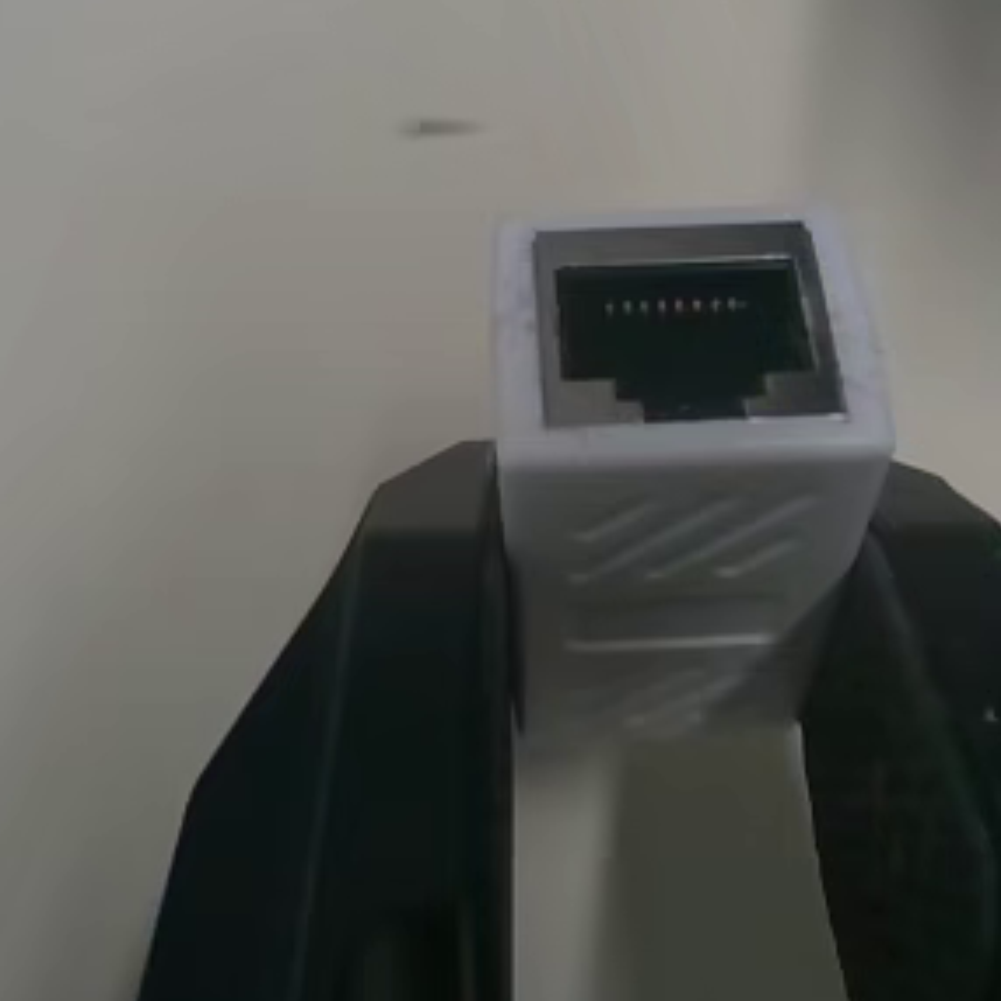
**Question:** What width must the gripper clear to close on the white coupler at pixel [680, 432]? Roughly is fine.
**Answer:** Roughly 2 centimeters

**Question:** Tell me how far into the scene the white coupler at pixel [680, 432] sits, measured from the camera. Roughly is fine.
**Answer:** Roughly 7 centimeters

